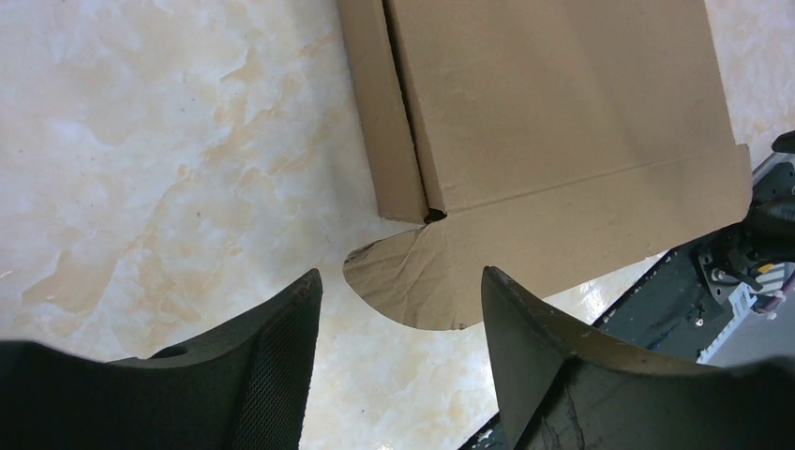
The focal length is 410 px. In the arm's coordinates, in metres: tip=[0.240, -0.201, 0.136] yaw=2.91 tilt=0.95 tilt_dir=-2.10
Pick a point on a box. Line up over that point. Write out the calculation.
Box: pixel (542, 103)
Spot straight below the gripper: (365, 267)
Error right in the image ≈ 0.102 m
Error up in the image ≈ 0.091 m
Image right, in the arm's axes = (cos(yaw), sin(yaw)) = (cos(2.91), sin(2.91)) = (-0.973, 0.230)
Image up, in the arm's axes = (-sin(yaw), cos(yaw)) = (-0.230, -0.973)
Move = error right × image right + error up × image up = 0.102 × (-0.973, 0.230) + 0.091 × (-0.230, -0.973) = (-0.120, -0.065) m
New position = tip + move = (0.240, -0.201) + (-0.120, -0.065) = (0.120, -0.266) m
Length of the move = √((-0.120)² + (-0.065)²) = 0.136 m
Already lined up (within 0.02 m)? 0.136 ≥ 0.02, so no
